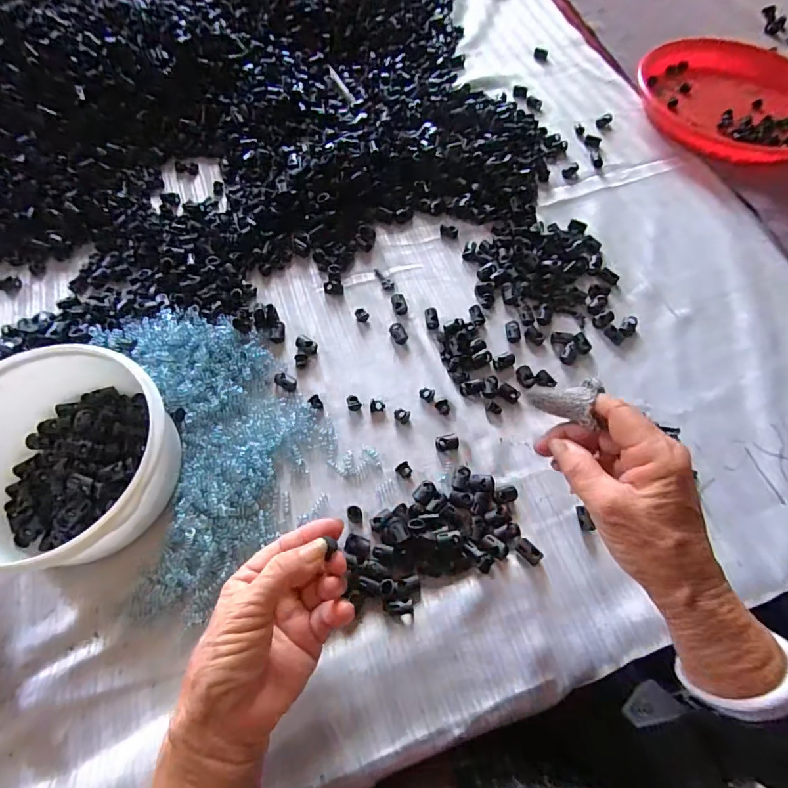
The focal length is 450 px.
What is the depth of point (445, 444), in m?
0.392
